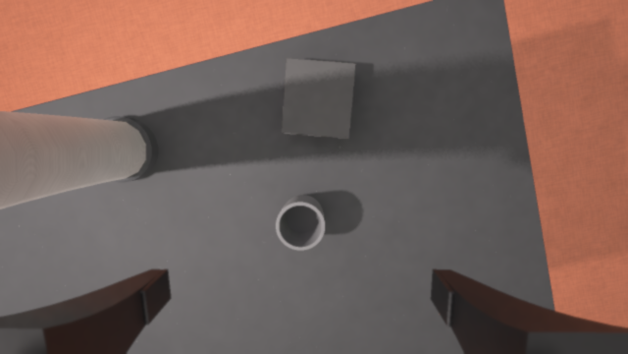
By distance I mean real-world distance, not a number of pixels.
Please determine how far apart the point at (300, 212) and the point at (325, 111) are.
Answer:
14.4cm
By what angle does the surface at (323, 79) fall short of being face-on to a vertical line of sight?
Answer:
0°
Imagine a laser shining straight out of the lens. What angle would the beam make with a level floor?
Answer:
83°
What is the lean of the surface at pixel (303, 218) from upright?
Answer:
90°
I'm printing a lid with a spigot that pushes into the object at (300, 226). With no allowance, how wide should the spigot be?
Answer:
5.3cm
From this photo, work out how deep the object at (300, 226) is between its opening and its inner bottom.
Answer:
5.5cm
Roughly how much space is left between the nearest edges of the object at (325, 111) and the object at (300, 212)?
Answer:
8.3cm
